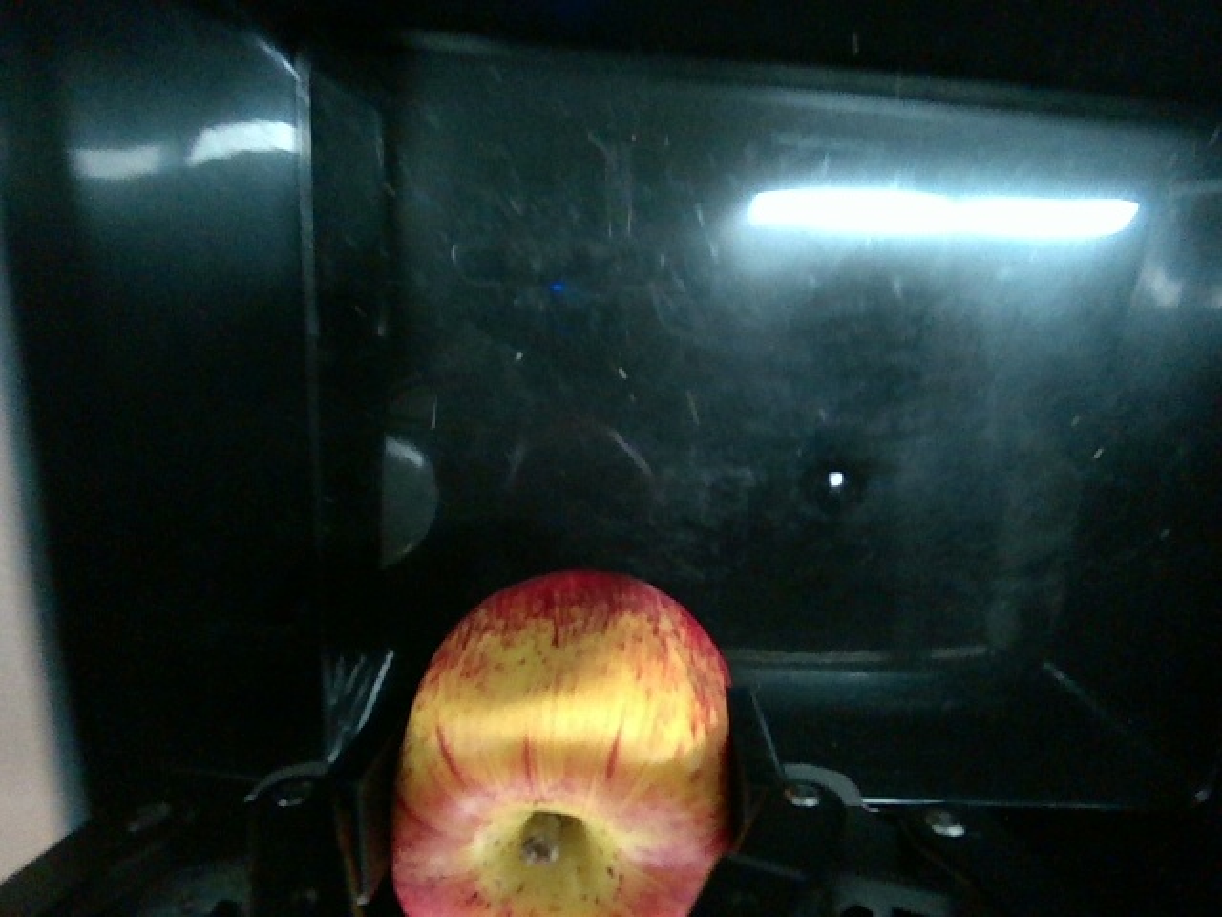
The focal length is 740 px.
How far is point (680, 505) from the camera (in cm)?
21.5
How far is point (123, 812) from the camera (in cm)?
10.4
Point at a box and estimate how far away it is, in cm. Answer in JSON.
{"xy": [802, 440], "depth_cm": 21.1}
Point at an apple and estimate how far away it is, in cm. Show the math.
Position in the image: (560, 744)
Endpoints: (403, 744), (728, 744)
Size in the image = 728 - 403 = 325 px
Actual size: about 5.5 cm
Depth = focal length * actual size / size in the image = 740 * 5.5 / 325 = 12.5 cm
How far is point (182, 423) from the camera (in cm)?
14.6
